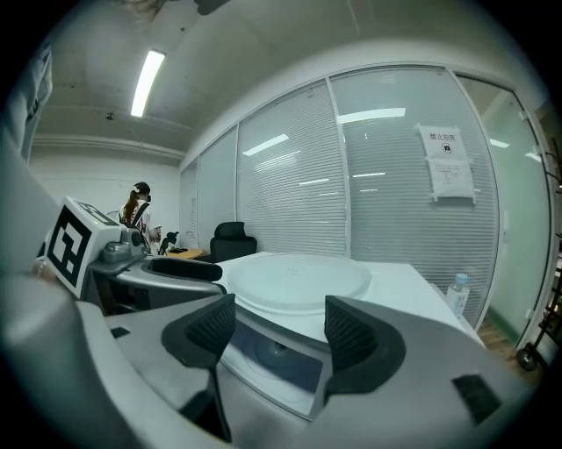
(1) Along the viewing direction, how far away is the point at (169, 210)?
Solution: 2.331 m
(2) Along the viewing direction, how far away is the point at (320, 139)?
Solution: 0.815 m
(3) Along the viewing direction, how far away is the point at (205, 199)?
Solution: 1.722 m
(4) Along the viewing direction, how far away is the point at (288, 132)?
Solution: 0.949 m
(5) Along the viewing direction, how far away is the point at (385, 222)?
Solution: 0.648 m
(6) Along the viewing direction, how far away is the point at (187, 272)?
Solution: 0.162 m
